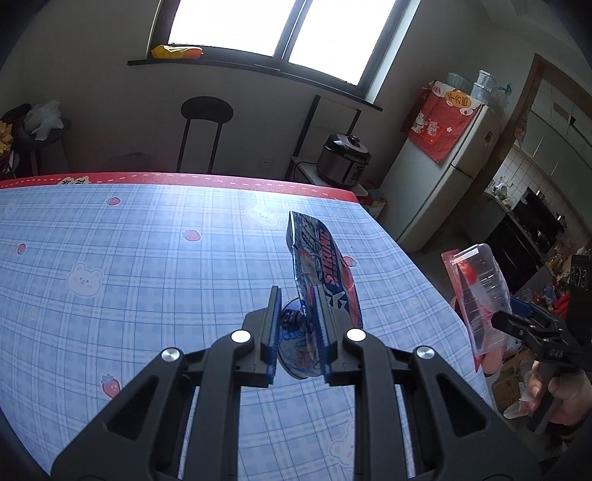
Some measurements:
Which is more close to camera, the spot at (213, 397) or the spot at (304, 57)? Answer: The spot at (213, 397)
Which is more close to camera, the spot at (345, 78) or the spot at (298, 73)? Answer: The spot at (298, 73)
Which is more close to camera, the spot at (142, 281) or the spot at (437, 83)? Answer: The spot at (142, 281)
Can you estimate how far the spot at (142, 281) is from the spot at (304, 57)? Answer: 142.3 cm
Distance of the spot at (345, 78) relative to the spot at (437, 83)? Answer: 68.4 cm
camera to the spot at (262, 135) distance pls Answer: 122.5 cm
